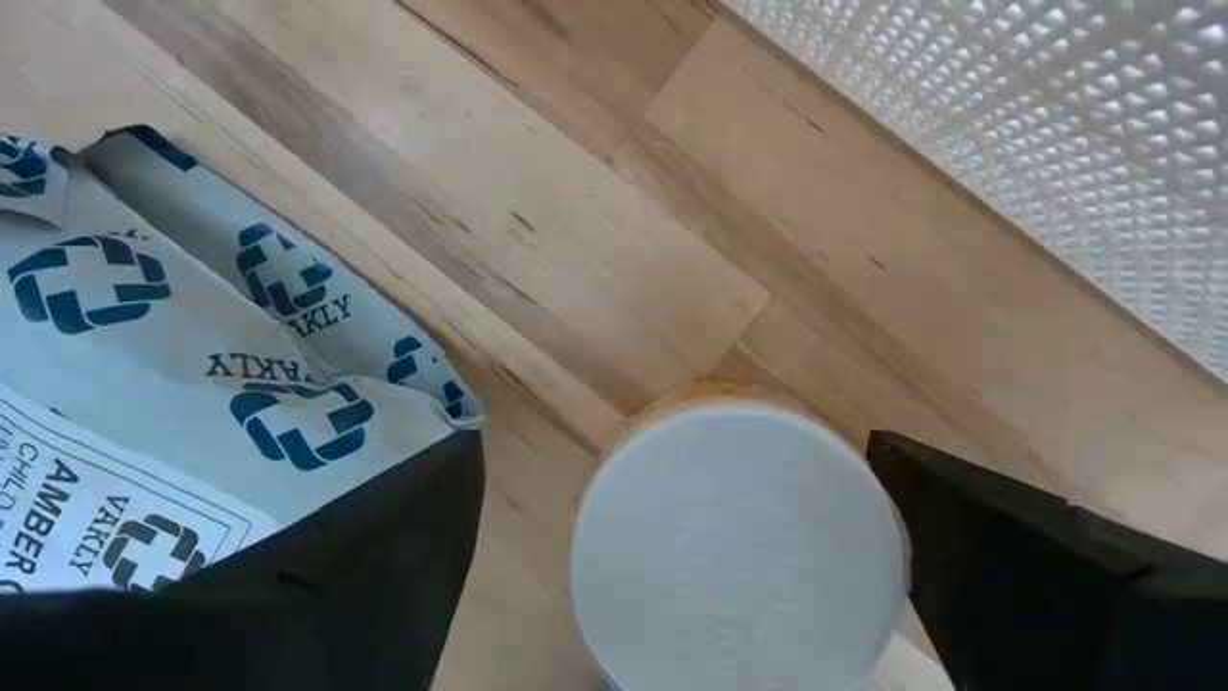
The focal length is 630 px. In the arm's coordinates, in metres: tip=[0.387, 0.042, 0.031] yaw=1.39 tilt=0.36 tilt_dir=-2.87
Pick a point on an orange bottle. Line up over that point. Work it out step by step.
Orange bottle: at (739, 557)
Where the gripper would land: (687, 452)
Error right in the picture ~ 0.009 m
Error up in the picture ~ -0.008 m
Picture right, in the arm's axes = (cos(yaw), sin(yaw)) = (cos(1.39), sin(1.39)) = (0.180, 0.984)
Picture up, in the arm's axes = (-sin(yaw), cos(yaw)) = (-0.984, 0.180)
Move = error right * picture right + error up * picture up = 0.009 * (0.180, 0.984) + (-0.008) * (-0.984, 0.180) = (0.009, 0.007) m
Target = tip + move = (0.387, 0.042) + (0.009, 0.007) = (0.396, 0.049) m
Distance to move = sqrt(0.009**2 + 0.007**2) = 0.011 m
Lined up to begin with (within 0.02 m)? 0.011 < 0.02, so yes
